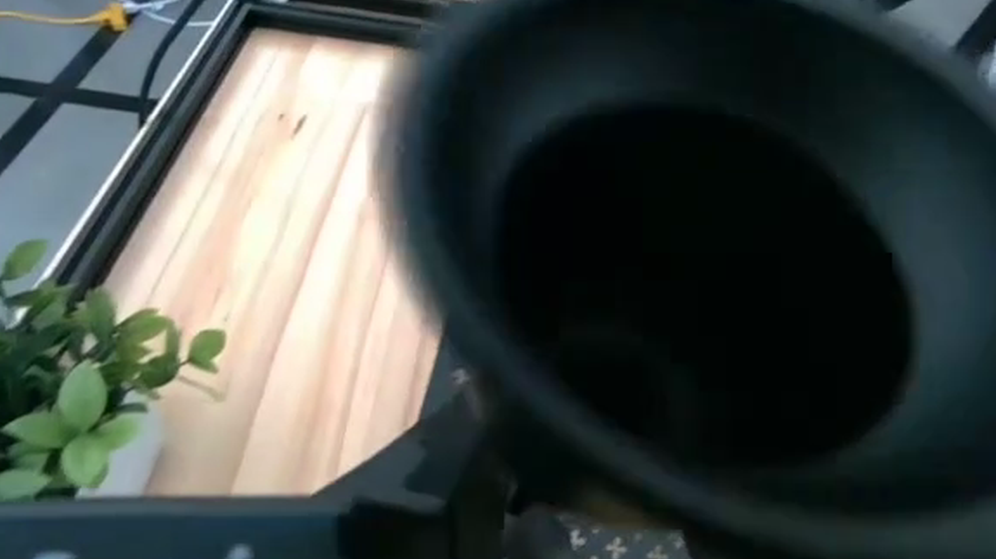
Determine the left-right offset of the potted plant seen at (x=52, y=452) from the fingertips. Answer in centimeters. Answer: 20.4 centimeters to the left
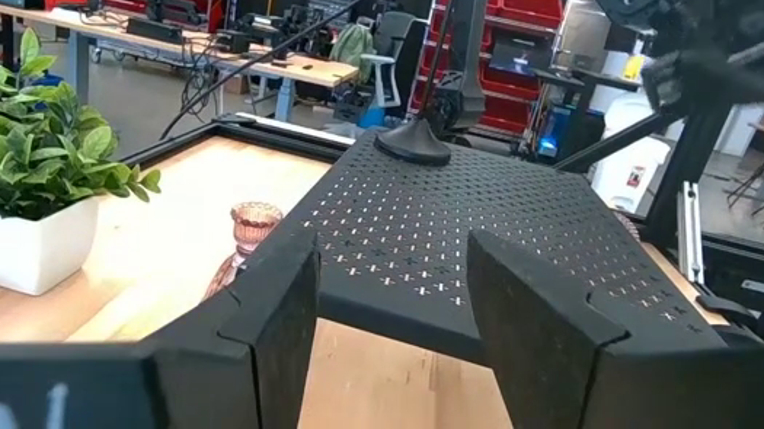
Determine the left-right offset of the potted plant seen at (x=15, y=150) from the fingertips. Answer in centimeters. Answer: 22.4 centimeters to the left
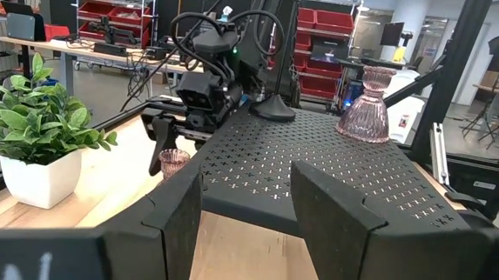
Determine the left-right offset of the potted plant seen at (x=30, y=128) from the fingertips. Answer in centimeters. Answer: 21.5 centimeters to the left
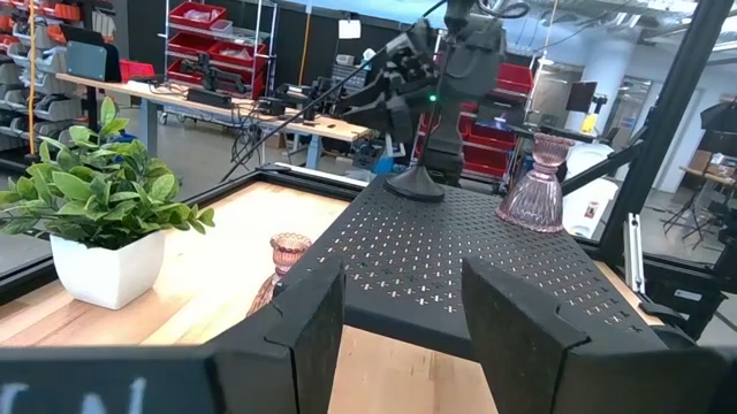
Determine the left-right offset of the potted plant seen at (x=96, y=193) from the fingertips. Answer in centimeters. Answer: 22.8 centimeters to the left
